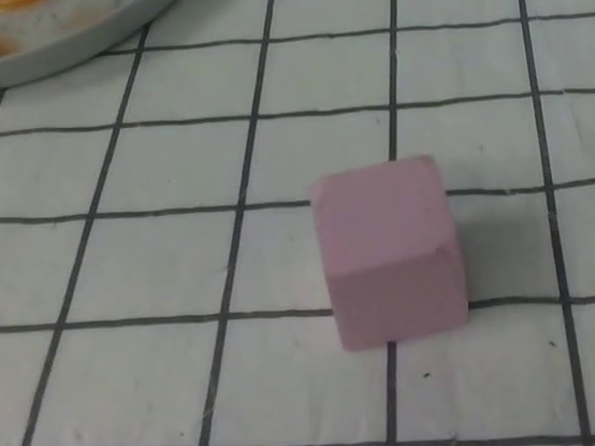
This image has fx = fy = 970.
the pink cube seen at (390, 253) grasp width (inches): 1.4
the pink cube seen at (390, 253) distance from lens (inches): 9.5
